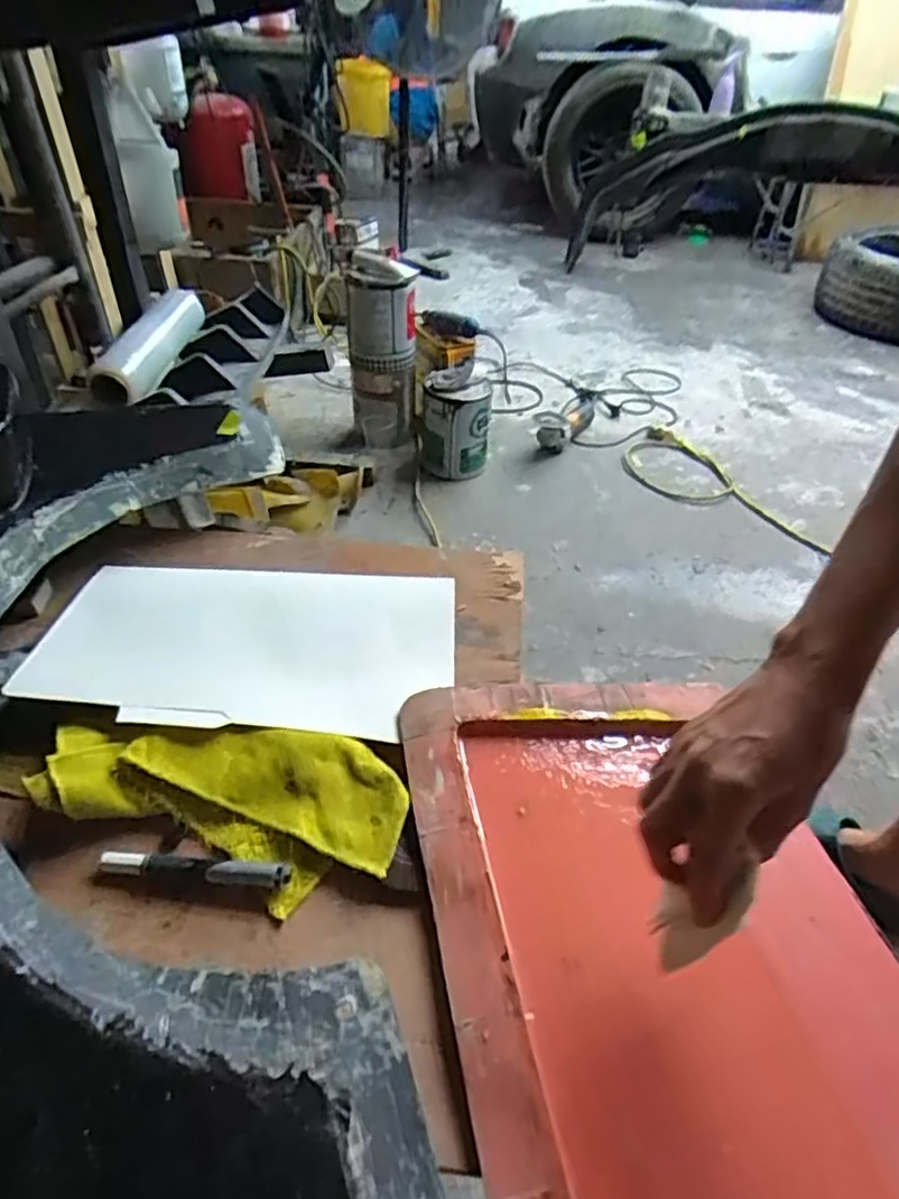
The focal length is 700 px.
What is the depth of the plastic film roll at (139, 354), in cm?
131.1
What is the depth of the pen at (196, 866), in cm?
49.1
